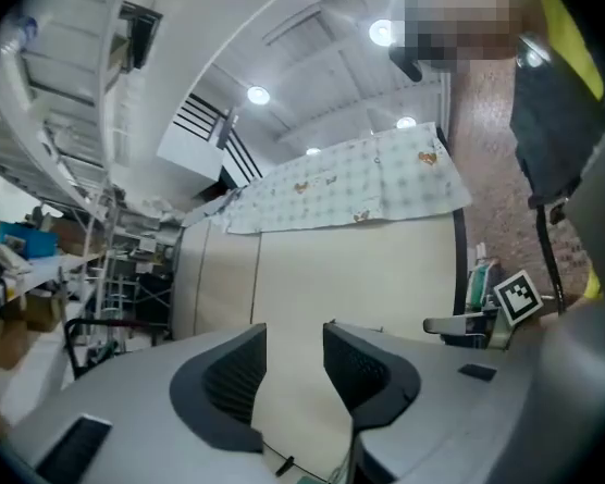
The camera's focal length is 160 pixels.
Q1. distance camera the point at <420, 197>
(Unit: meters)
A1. approximately 0.477m

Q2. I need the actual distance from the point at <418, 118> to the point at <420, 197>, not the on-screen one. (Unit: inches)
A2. approximately 148.6in

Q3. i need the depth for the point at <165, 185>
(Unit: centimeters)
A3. approximately 239.1cm

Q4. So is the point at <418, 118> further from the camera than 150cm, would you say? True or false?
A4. true

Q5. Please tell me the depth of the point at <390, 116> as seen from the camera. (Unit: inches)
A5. approximately 118.1in

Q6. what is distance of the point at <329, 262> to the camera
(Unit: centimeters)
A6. approximately 64.8cm

